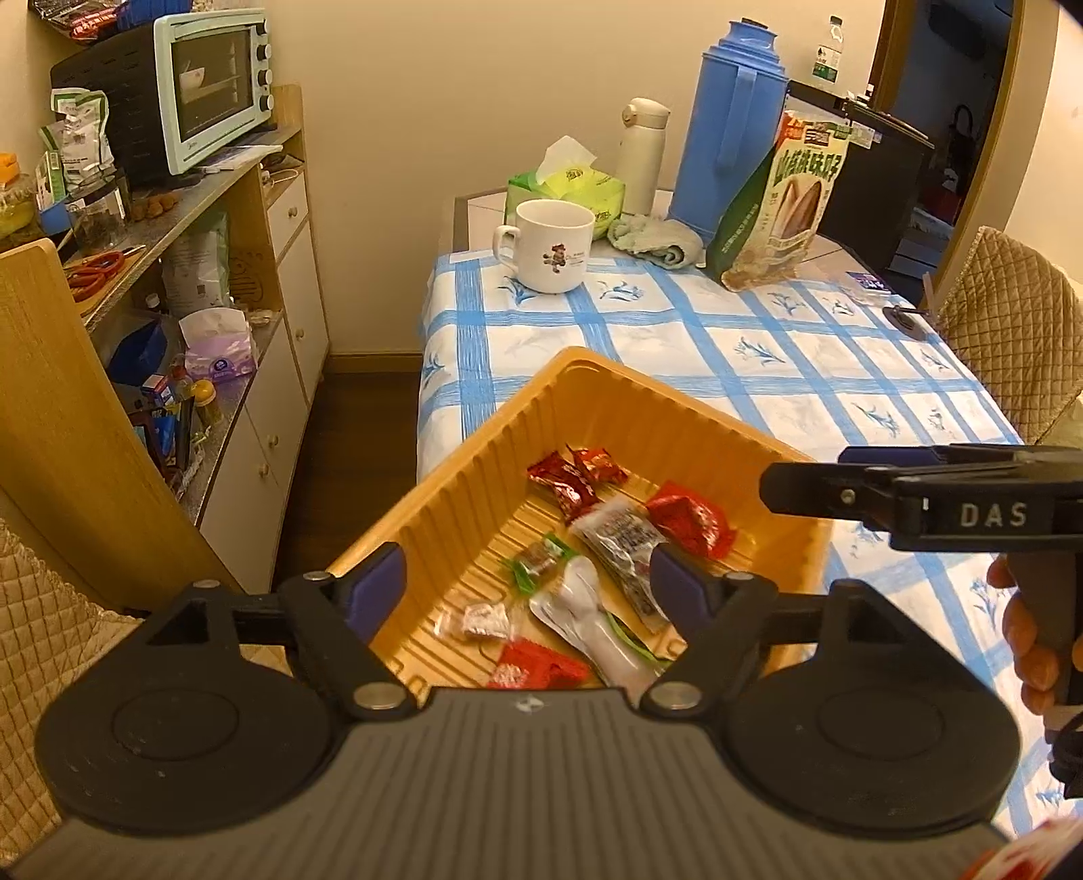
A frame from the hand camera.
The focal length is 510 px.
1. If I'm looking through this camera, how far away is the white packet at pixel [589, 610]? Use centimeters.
25.8 cm
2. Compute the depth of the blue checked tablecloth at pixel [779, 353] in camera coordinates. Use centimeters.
50.5 cm
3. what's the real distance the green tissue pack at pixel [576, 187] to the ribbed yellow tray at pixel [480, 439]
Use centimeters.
43.9 cm
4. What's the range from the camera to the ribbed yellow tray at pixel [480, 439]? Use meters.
0.287 m
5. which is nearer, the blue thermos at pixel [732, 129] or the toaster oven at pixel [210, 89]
the blue thermos
